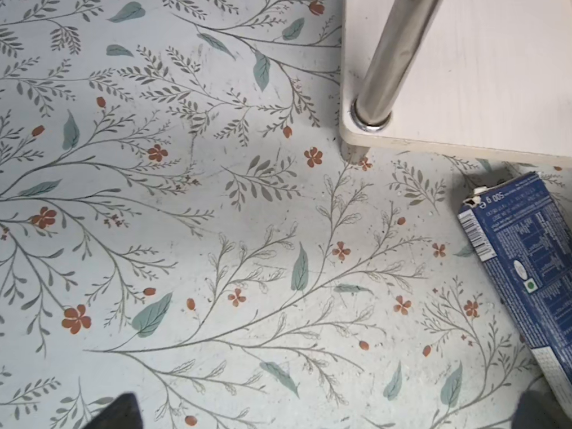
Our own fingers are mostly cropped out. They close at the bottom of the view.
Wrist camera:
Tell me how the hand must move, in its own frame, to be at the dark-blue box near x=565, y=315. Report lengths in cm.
right 17.9 cm; down 11.3 cm; forward 15.2 cm
